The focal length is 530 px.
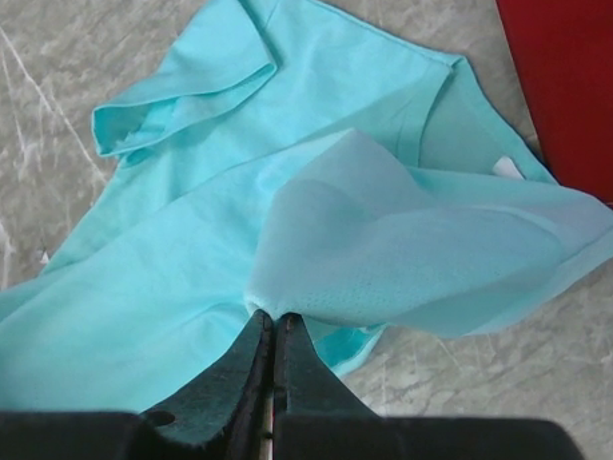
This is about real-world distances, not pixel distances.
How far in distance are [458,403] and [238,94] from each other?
267 millimetres

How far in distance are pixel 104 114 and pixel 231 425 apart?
1.153ft

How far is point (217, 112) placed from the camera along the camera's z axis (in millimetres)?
394

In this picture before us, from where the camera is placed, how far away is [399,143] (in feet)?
1.176

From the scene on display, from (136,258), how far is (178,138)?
3.81 inches

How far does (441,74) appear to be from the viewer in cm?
35.3

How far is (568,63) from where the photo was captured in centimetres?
31.6

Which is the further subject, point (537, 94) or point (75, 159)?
point (75, 159)

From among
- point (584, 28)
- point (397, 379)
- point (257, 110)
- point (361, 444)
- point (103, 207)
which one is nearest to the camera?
point (361, 444)

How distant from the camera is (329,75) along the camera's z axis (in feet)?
1.233

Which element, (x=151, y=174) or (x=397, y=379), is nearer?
(x=397, y=379)

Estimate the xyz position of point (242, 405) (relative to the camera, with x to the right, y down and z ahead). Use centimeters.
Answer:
(-1.0, 2.8, 8.1)

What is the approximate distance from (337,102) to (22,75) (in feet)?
0.930

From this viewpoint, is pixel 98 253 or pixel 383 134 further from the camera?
pixel 98 253

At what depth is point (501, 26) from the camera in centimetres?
34.7

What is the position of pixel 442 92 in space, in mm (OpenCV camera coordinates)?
(90, -91, 355)

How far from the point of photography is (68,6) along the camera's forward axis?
44.2cm

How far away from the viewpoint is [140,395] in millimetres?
384

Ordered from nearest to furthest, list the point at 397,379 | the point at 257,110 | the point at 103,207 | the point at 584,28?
the point at 584,28
the point at 397,379
the point at 257,110
the point at 103,207

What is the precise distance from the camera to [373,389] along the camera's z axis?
36.0 cm

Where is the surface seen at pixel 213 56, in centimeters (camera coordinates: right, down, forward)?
(-7.0, -12.8, 39.5)

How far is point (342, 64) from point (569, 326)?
22.9cm

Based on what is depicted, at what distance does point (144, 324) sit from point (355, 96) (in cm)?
22.5
